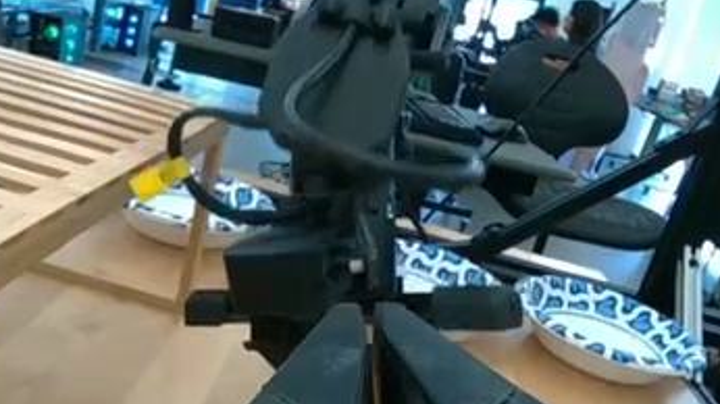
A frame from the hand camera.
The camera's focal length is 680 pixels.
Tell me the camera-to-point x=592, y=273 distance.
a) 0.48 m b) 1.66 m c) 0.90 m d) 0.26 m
c
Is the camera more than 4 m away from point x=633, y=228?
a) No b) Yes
a
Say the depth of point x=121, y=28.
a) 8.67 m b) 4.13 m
b
